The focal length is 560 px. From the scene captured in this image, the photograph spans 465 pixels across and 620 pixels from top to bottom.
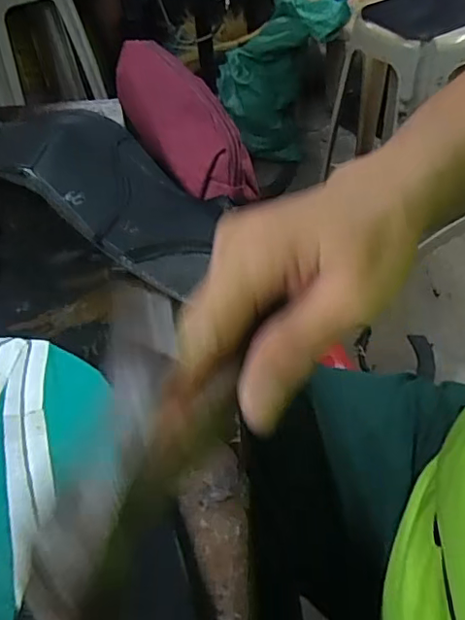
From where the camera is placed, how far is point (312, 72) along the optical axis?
1666 millimetres

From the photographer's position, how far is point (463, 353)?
1223 millimetres

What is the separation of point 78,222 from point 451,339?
1019 mm

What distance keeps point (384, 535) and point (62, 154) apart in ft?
1.220

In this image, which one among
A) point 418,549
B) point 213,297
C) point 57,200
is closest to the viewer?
point 213,297

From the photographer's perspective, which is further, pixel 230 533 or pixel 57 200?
pixel 57 200

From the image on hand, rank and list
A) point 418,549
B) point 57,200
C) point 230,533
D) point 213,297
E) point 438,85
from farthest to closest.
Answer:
point 438,85 > point 57,200 > point 418,549 > point 230,533 > point 213,297

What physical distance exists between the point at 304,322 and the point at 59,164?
0.286m

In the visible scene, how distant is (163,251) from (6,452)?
170 millimetres

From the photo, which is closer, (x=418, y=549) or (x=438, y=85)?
(x=418, y=549)

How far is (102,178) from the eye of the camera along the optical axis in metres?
0.424

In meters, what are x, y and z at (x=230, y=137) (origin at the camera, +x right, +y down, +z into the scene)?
(-0.002, -0.136, 0.431)

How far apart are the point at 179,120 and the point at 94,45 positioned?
4.760ft

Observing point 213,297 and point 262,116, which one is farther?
point 262,116

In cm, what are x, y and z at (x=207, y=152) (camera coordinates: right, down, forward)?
(-2.0, -12.6, 43.8)

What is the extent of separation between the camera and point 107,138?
43.3cm

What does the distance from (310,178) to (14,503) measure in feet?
5.077

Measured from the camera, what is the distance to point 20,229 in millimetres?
468

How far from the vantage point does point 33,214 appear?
1.571 feet

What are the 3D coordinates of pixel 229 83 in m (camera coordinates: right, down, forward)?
(-0.009, -0.654, 1.558)

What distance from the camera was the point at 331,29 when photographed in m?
1.265

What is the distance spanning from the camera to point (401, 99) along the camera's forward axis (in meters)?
1.079

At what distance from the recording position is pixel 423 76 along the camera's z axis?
3.393 feet
